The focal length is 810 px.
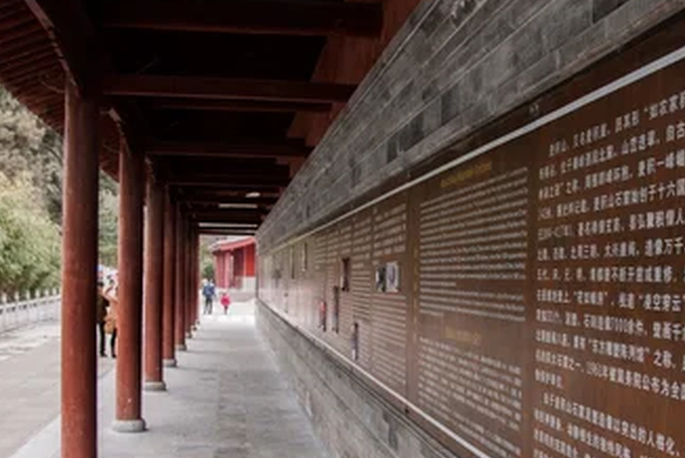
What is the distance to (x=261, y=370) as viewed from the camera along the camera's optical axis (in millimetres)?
15025

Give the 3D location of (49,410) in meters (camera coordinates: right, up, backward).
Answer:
(-3.77, -2.36, -10.60)

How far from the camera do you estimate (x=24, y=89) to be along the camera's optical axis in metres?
6.96

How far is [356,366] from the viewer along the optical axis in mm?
5799

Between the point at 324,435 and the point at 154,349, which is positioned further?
the point at 154,349

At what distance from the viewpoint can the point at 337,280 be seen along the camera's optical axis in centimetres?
693

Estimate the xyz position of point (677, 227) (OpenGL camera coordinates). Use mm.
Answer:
(700, 3, -1664)

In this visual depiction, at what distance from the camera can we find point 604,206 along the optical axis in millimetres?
2011

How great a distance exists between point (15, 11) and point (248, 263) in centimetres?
4375

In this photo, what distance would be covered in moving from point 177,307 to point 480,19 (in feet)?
48.9

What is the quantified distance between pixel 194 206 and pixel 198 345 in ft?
11.3

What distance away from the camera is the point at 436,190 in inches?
144

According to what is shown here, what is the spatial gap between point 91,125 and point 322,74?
295 cm

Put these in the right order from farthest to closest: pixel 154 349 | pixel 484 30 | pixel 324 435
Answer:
pixel 154 349 > pixel 324 435 > pixel 484 30

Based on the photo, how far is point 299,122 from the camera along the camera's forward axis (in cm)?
1089

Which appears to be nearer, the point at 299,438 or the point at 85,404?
the point at 85,404

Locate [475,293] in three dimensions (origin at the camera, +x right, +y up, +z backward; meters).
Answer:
(0.50, -0.24, -3.04)

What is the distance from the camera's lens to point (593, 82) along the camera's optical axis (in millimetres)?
2120

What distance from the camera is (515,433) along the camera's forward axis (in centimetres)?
258

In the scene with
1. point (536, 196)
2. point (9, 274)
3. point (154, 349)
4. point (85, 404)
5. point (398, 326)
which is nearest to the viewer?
point (536, 196)

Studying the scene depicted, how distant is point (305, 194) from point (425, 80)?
5.82m

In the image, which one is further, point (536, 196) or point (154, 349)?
point (154, 349)

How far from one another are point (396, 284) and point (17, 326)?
80.9 feet
